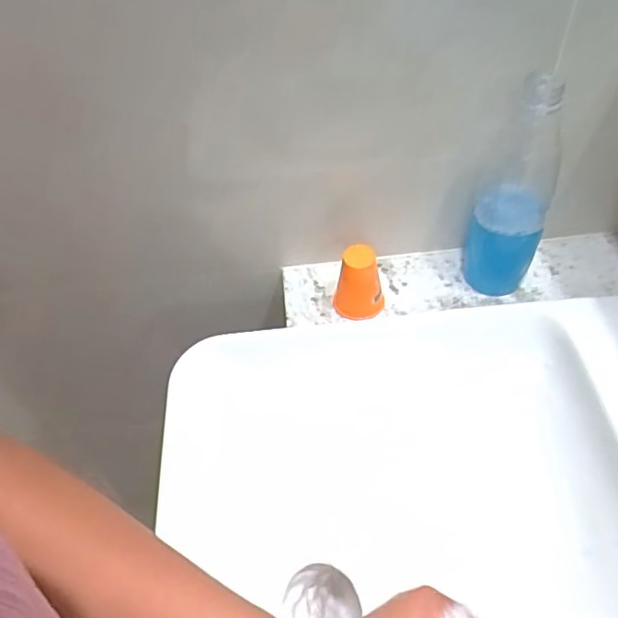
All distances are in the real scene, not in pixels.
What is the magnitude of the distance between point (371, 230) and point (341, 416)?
0.654 feet

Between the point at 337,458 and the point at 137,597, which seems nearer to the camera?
the point at 137,597

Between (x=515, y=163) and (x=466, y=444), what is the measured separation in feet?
0.833

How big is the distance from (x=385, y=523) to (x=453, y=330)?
191 millimetres

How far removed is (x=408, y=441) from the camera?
53.6 centimetres

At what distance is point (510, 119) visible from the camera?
49.0cm

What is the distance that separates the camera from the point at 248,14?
1.525 ft

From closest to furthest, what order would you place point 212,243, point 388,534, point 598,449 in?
point 598,449, point 388,534, point 212,243

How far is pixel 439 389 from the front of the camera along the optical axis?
52.4 cm

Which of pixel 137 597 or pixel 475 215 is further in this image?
pixel 475 215

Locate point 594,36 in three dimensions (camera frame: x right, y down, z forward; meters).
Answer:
(0.229, -0.218, 0.459)

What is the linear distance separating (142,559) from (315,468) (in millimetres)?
263

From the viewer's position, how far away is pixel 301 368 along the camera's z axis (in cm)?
53.7

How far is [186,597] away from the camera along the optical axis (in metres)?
0.308

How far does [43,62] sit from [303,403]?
0.352 metres

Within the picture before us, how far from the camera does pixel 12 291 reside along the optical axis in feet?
2.089

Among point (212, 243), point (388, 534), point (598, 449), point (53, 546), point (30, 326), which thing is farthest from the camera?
point (30, 326)

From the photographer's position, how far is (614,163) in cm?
56.3

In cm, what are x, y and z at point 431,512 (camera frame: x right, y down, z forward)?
(11.2, 18.6, 52.3)

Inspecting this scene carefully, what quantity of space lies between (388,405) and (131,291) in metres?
0.319

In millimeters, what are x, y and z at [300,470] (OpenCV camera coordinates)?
(-8, 157, 557)

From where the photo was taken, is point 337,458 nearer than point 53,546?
No

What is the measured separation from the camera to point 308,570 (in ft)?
1.338
